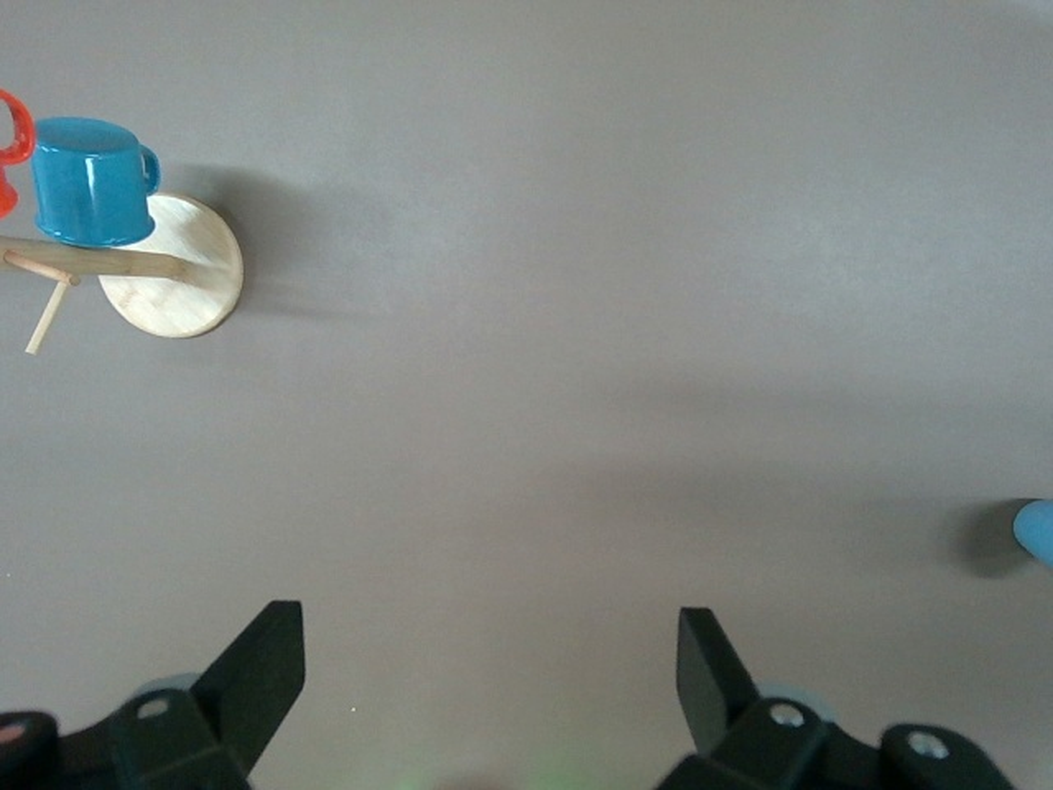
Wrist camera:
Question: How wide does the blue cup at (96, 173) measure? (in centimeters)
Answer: 9.1 centimeters

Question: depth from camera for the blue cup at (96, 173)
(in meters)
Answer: 0.432 meters

